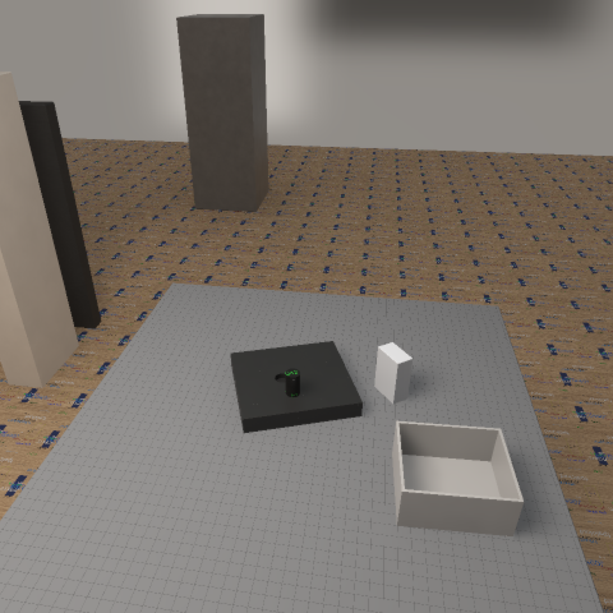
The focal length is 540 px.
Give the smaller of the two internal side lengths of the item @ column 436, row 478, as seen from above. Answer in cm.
Approximately 12.0 cm.
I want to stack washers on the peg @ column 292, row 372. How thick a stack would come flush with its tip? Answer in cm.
Approximately 4.1 cm.
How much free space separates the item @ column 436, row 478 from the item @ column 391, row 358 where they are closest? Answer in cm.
Approximately 11.3 cm.
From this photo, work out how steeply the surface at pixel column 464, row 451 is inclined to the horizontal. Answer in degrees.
Approximately 90 degrees.
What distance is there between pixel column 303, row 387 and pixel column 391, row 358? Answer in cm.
Approximately 15.4 cm.
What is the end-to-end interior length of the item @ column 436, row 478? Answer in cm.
Approximately 13.9 cm.
